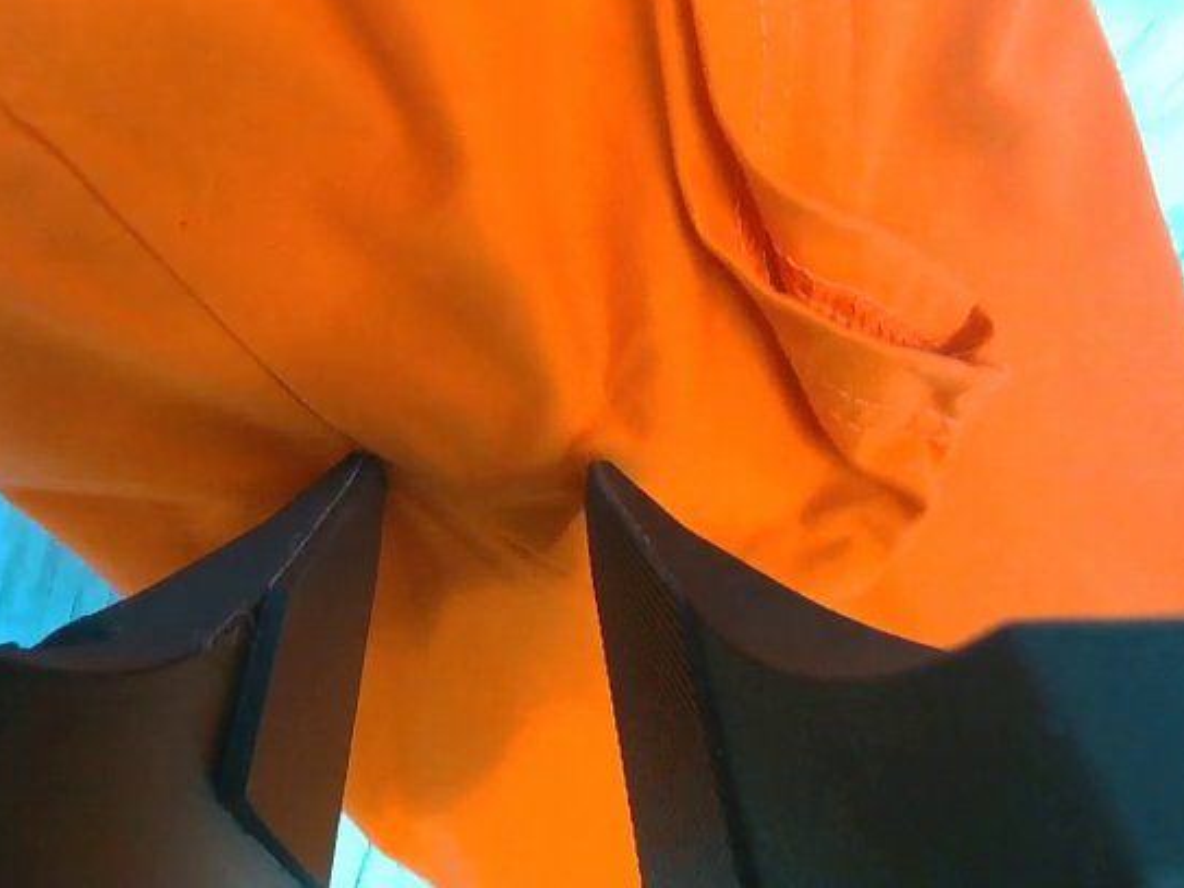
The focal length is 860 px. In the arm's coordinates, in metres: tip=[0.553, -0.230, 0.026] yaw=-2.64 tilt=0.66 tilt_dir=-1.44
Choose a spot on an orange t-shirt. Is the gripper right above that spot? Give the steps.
Orange t-shirt: at (711, 166)
Where the gripper would land: (476, 475)
Gap right in the image ≈ 0.039 m
Gap up in the image ≈ 0.052 m
Image right, in the arm's axes = (cos(yaw), sin(yaw)) = (cos(-2.64), sin(-2.64)) = (-0.877, -0.481)
Image up, in the arm's axes = (-sin(yaw), cos(yaw)) = (0.481, -0.877)
Move = gap right * image right + gap up * image up = 0.039 * (-0.877, -0.481) + 0.052 * (0.481, -0.877) = (-0.009, -0.064) m
Goal = tip + move = (0.553, -0.230) + (-0.009, -0.064) = (0.544, -0.294) m
Length of the move = sqrt((-0.009)^2 + (-0.064)^2) = 0.065 m
Lined up (within 0.02 m)? 0.065 >= 0.02, so no
